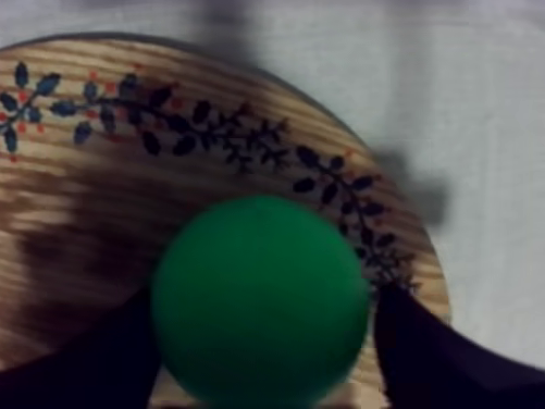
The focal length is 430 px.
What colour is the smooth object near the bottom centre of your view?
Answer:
Green
Let me know the depth of the spot at <257, 300>. (in inches)
Answer:
Looks like 4.1 inches.
the depth at the point at <14, 101>? (in inches)
Answer:
I'd estimate 4.4 inches.
Find the distance between the point at <504, 116> and the camera. (in inches)
Answer:
I'd estimate 6.0 inches.
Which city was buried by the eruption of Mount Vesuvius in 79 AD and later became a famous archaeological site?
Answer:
The Roman city of Pompeii was buried by the eruption.
What's the camera depth reading for the board at <39, 196>? (in inches)
Answer:
About 4.9 inches from the camera.
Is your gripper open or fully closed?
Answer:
It is partly open, with its dark fingers on either side of an object.
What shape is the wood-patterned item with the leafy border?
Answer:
Round
